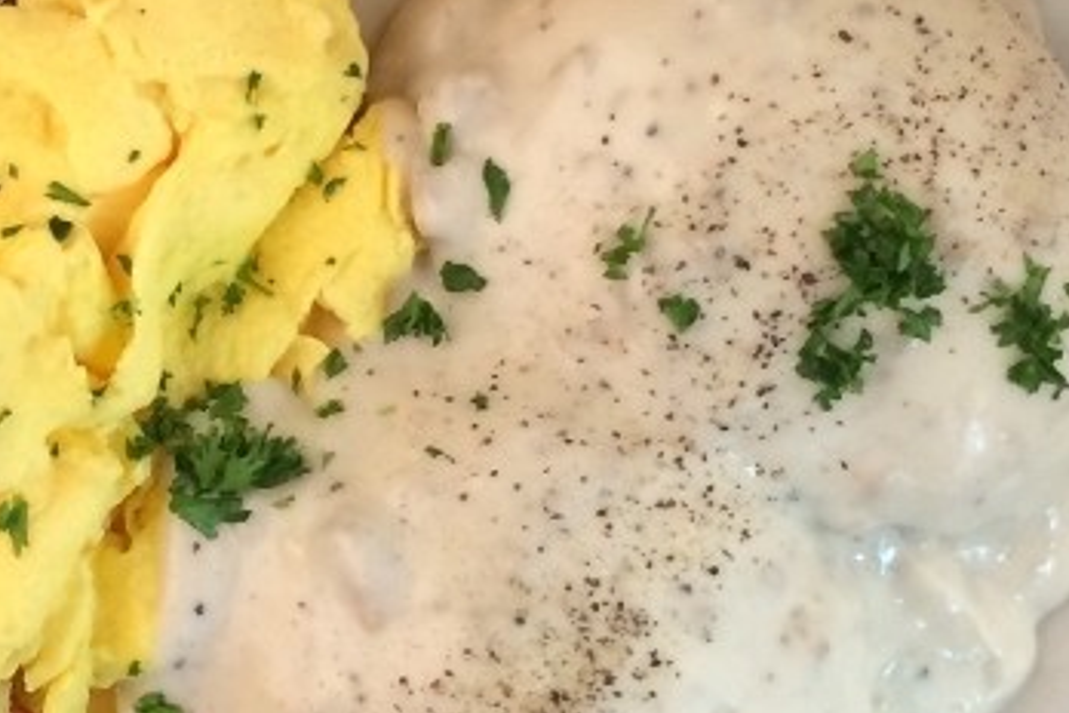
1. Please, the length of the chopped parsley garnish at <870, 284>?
Approximately 3.1 cm.
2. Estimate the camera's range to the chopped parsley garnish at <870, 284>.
Approximately 45.5 cm.
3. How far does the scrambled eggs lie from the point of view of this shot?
Approximately 45.8 cm.
